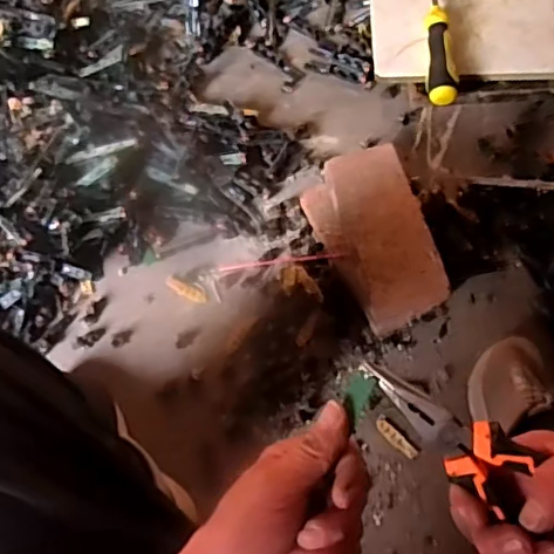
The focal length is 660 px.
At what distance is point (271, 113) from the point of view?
3.290 feet

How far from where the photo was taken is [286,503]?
13.82 inches

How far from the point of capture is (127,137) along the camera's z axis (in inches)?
37.69

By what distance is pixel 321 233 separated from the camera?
89.6 centimetres

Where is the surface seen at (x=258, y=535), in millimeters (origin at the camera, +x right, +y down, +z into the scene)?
(-9, 133, 347)

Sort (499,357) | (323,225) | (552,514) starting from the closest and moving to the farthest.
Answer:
(552,514) → (499,357) → (323,225)

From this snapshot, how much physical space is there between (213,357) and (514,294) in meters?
0.41

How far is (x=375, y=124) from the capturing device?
3.207ft

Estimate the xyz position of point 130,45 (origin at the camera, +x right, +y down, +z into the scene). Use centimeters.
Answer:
(-23.3, -37.0, 104.4)

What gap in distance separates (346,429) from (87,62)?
34.05 inches

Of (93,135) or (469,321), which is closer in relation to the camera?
(469,321)

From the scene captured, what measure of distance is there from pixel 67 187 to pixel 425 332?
518mm

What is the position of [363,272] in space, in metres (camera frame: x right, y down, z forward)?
(0.107, -0.006, 0.808)

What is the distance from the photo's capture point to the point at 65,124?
3.099ft

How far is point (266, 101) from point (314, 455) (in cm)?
74.7

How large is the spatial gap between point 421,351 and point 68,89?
62.3 cm

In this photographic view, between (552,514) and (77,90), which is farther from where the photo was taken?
(77,90)

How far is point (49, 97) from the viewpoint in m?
0.95

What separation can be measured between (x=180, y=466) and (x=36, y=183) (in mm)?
418

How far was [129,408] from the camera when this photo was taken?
858 mm

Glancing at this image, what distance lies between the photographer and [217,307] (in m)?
0.89

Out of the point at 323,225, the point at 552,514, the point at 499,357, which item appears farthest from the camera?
the point at 323,225
